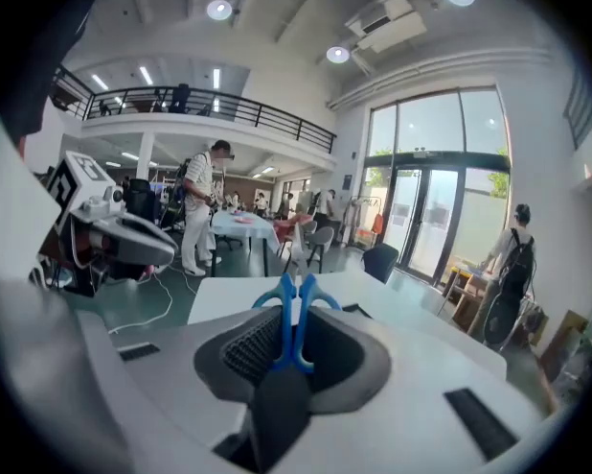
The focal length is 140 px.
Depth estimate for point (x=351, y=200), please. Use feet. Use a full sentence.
Point (x=351, y=200) sits 12.6 feet from the camera.
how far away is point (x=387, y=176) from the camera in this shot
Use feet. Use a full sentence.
In this image, the depth of point (x=387, y=176) is roughly 10.3 feet.
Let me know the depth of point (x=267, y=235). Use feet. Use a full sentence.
Point (x=267, y=235) is at a depth of 5.1 feet.
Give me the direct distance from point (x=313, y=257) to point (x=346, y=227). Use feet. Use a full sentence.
Going straight from point (x=313, y=257) to point (x=346, y=227) covers 8.9 feet.
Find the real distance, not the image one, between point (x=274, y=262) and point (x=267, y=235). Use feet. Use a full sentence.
Measured point to point, point (x=274, y=262) and point (x=267, y=235) are 3.4 feet apart.
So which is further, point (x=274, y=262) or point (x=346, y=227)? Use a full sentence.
Between point (x=274, y=262) and point (x=346, y=227), the more distant from the lens is point (x=346, y=227).
